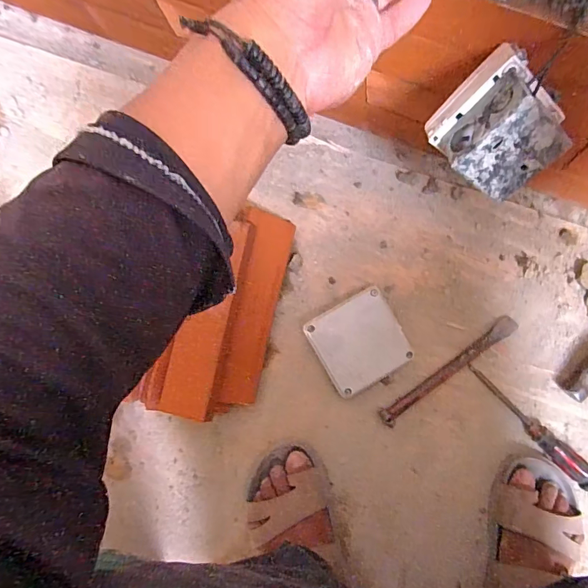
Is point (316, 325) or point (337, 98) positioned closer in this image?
point (337, 98)

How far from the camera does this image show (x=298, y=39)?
0.697ft

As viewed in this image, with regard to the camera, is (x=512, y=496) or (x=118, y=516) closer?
(x=512, y=496)

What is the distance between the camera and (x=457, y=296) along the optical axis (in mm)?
485

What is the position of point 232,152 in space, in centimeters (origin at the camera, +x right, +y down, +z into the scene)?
(-2.7, -6.6, 21.4)

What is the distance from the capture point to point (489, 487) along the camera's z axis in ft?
1.502

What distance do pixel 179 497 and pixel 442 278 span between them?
0.436 m

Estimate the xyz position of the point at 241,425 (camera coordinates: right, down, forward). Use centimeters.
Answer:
(-6.3, 16.9, 51.9)

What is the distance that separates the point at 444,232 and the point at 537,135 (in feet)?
0.649

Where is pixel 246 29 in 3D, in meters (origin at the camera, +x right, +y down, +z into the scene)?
(-0.019, -0.116, 0.206)

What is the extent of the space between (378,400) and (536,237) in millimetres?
285

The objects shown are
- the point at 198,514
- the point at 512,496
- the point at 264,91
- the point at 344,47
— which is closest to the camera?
the point at 264,91

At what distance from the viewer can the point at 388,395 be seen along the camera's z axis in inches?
19.32

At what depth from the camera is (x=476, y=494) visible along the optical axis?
463mm

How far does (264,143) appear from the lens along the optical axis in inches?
8.98

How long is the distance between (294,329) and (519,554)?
15.07 inches

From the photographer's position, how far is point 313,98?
0.760 ft

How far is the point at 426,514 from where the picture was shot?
47.5 centimetres

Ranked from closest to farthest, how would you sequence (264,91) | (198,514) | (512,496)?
(264,91)
(512,496)
(198,514)

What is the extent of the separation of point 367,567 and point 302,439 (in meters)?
0.184

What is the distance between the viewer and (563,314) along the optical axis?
47.4 cm

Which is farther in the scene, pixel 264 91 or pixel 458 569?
pixel 458 569

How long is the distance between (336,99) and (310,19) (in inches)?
1.55
